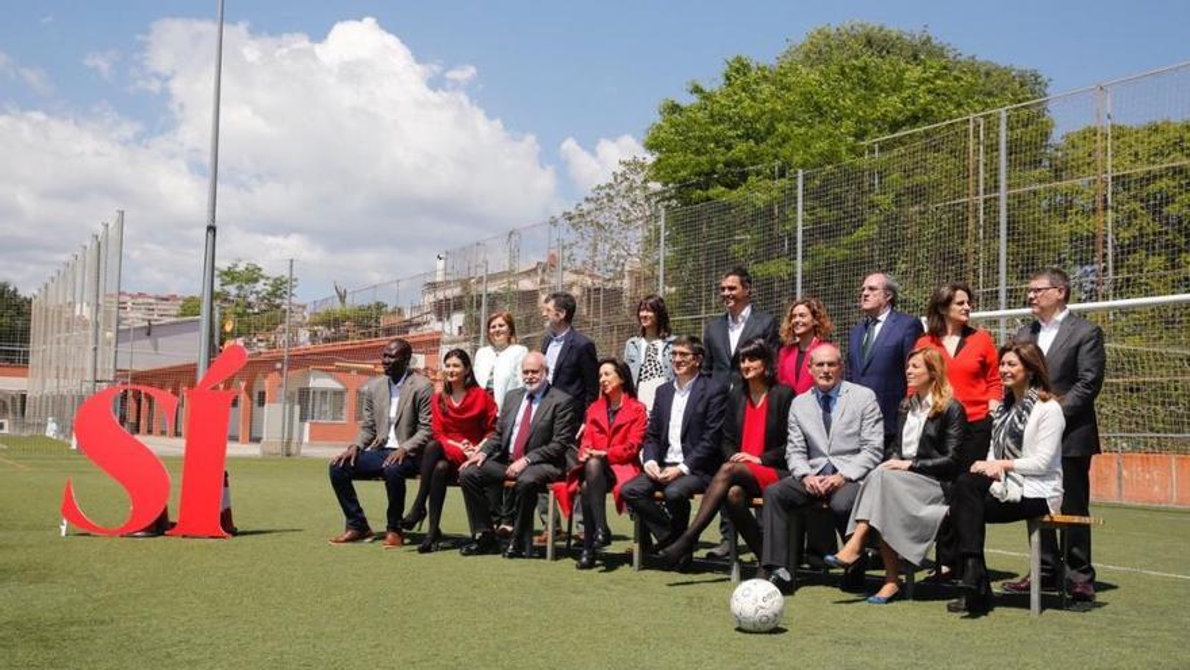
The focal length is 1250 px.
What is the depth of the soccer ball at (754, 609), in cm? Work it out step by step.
Edge pixels: (729, 605), (784, 605)
Actual span ≈ 23.3 cm
Span in the image = 784 - 729 = 55 px
Depth = focal length * actual span / span in the image = 1250 * 23.3 / 55 = 529.5 cm
